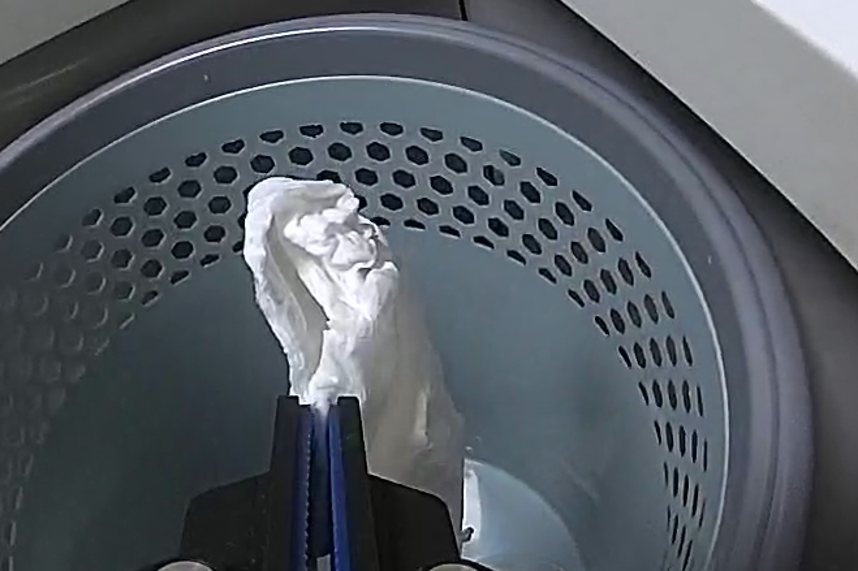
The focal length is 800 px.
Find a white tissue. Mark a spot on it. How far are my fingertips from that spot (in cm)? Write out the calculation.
Where the fingertips would meet: pixel (318, 463), depth ≈ 12.9 cm
White tissue: pixel (340, 308), depth ≈ 13.6 cm
Ahead = object depth - fingertip depth = 13.6 - 12.9 = 0.7 cm
Right of the fingertips ≈ 0.4 cm
Down from the fingertips ≈ -2.5 cm
Distance = √(ahead² + right² + down²) = √(0.7² + 0.4² + (-2.5)²) = 2.6 cm
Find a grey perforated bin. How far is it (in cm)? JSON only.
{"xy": [86, 373], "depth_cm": 30.9}
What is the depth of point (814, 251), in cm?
14.9
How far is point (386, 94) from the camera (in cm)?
25.7
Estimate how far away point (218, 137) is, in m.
0.282
